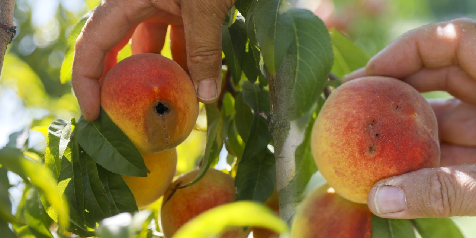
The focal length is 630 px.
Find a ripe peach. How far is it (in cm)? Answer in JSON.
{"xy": [372, 135], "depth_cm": 34.4}
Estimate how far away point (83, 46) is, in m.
0.365
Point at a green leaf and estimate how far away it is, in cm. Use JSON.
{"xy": [305, 63], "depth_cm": 33.8}
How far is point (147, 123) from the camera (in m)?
0.352
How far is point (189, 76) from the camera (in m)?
0.380
